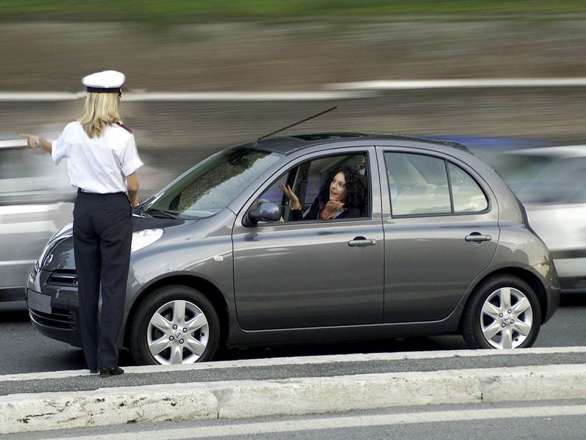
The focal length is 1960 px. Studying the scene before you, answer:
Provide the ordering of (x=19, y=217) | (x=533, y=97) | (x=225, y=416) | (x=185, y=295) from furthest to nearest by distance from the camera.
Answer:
(x=533, y=97) > (x=19, y=217) > (x=185, y=295) > (x=225, y=416)

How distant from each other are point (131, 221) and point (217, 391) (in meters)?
1.40

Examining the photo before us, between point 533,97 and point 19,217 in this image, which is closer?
point 19,217

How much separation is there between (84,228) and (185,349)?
1.69 metres

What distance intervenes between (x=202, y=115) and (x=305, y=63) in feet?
10.3

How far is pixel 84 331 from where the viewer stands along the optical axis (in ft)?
37.9

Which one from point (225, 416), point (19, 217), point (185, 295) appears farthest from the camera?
point (19, 217)

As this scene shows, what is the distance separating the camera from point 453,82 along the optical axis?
1524 inches

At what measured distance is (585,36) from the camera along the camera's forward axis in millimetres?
41906

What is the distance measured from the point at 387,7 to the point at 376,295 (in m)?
29.1

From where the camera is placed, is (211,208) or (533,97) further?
(533,97)

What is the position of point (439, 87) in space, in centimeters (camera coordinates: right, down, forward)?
(288, -260, 3853)

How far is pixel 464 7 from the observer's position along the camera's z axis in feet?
140

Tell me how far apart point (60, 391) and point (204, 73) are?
27.8 meters

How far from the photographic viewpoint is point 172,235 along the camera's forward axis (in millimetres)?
12539

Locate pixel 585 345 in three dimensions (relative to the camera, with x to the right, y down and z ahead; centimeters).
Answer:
(229, 98, 1537)

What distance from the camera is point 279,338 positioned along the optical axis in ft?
42.8

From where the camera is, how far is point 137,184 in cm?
1117

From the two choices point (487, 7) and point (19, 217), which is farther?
point (487, 7)

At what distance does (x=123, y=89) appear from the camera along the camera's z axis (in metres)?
36.4

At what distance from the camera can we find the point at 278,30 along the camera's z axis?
1558 inches

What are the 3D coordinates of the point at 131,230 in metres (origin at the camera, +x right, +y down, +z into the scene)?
(-0.93, 0.06, 11.27)

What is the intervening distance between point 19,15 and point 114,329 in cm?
2815
